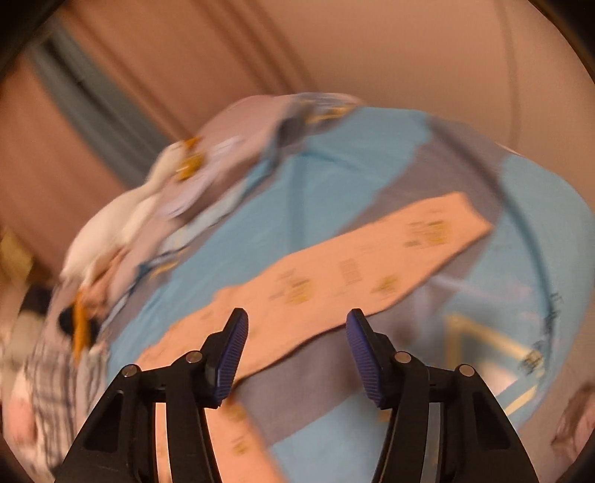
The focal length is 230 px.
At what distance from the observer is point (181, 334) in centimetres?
34.6

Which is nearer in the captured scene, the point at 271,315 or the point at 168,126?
the point at 271,315

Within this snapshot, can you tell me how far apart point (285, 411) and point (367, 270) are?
181 mm

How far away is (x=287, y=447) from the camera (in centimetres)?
17.7

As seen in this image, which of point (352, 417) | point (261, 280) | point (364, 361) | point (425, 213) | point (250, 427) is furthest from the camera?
point (261, 280)

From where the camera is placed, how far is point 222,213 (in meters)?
0.511

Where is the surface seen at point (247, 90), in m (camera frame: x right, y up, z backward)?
(-0.293, 0.974, -1.077)

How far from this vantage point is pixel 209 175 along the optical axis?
1.821ft

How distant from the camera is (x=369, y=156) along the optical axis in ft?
1.161

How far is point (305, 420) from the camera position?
188 mm

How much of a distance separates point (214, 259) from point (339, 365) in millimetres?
313

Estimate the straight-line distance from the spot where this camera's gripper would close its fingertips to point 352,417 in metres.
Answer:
0.131

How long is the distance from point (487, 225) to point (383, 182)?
164 mm

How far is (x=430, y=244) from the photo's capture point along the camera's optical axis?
222 mm

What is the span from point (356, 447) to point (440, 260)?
0.204m

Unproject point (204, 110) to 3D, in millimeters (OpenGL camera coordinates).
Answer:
(-530, 835, -1048)

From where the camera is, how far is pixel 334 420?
177mm

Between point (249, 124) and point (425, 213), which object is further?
point (249, 124)

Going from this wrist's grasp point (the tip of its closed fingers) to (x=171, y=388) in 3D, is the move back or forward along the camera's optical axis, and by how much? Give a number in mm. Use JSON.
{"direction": "back", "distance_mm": 72}

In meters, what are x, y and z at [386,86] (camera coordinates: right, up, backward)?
(0.393, 0.746, -0.752)

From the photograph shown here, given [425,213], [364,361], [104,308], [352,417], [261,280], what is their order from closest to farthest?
[364,361] < [352,417] < [425,213] < [261,280] < [104,308]

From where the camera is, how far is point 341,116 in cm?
49.7

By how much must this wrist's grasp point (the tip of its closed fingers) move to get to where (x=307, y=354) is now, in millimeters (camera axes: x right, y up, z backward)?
(11, -69, -102)

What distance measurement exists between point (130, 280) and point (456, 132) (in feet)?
2.876

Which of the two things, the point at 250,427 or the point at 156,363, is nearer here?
the point at 250,427

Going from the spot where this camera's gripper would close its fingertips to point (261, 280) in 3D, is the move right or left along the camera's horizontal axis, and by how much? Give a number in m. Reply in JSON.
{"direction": "left", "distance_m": 0.051}

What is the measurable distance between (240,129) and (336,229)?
56.5 centimetres
